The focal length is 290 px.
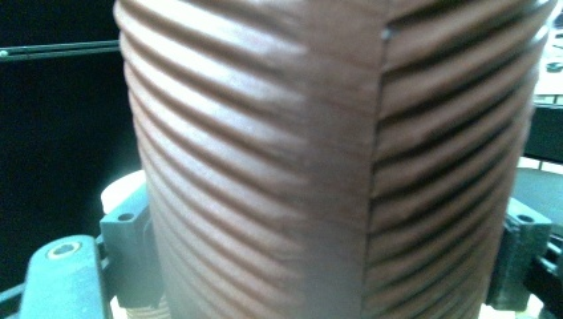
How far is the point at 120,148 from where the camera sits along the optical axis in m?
1.097

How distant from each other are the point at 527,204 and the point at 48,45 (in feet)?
5.197

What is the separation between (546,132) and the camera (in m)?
0.744

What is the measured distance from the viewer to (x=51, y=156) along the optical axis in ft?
3.061

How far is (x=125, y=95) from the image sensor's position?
1.102 metres

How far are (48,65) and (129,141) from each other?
1.129 feet

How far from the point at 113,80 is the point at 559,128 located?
138.1cm

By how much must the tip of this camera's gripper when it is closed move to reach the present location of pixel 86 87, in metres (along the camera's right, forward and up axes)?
(-0.687, 0.889, 0.259)

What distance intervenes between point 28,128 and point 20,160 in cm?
10.1

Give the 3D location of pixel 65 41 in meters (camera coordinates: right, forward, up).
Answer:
(-0.712, 0.947, 0.388)

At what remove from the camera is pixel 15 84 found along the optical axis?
0.864 m

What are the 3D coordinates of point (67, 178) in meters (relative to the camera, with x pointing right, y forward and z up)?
(-0.723, 0.967, -0.066)

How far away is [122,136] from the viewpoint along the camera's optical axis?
3.609ft

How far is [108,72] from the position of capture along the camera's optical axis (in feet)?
3.443

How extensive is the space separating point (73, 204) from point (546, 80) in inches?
71.67

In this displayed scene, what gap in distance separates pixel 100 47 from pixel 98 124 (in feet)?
0.897

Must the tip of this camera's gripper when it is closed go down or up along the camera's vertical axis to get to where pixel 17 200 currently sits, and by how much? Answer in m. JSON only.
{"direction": "down", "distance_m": 0.118}

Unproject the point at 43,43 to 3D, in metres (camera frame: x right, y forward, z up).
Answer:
(-0.750, 0.904, 0.366)

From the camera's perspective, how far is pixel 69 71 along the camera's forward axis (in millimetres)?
962

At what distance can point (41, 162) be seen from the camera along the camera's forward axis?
91.6cm

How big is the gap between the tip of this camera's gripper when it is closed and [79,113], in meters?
1.135
